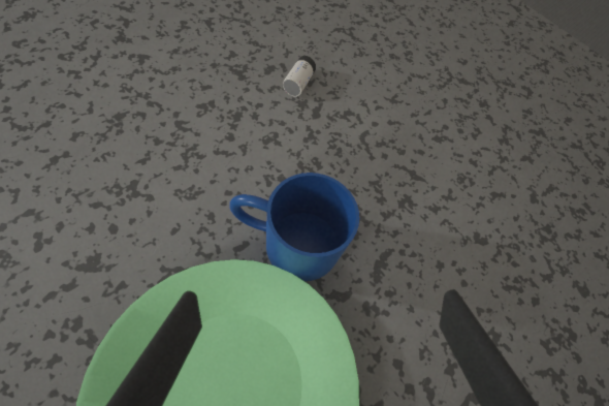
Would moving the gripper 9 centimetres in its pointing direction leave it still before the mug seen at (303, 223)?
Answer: yes
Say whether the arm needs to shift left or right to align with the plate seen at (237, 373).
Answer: left
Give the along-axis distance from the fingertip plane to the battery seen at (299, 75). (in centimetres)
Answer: 35 centimetres
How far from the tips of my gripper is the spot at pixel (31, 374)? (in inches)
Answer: 11 inches
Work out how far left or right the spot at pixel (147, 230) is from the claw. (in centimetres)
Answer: left: 17 centimetres
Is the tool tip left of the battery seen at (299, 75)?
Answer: no
